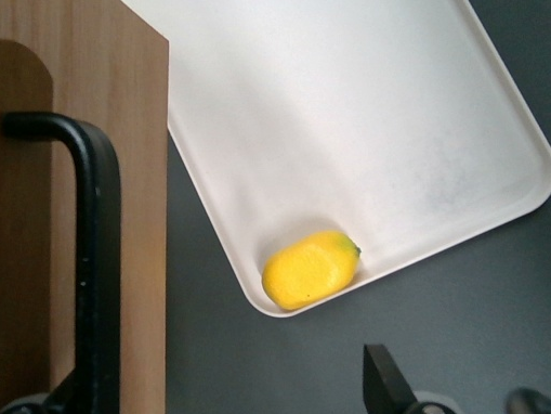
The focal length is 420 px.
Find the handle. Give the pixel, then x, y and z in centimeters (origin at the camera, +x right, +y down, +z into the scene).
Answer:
[104, 273], at (-4.6, 1.8, 11.1)

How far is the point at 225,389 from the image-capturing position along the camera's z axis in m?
0.391

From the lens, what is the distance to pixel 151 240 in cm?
20.5

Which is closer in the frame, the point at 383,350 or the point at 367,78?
the point at 383,350

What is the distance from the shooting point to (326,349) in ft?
1.210

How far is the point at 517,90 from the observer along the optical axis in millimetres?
323

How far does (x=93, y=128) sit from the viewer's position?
119 millimetres

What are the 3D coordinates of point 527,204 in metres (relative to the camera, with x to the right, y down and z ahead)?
(0.195, -0.002, 0.327)

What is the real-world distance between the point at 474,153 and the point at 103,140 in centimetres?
30.2

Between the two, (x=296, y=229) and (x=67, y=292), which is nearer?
(x=67, y=292)

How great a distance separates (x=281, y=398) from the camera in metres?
0.379

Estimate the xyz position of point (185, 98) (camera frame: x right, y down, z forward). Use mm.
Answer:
(-84, -102, 389)

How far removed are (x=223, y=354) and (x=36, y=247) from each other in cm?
28.8

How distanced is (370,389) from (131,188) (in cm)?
13.4

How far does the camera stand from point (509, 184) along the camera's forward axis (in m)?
0.331

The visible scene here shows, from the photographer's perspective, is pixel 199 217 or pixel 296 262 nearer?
pixel 296 262

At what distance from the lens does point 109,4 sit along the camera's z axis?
184mm

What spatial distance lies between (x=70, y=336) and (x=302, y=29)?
311mm
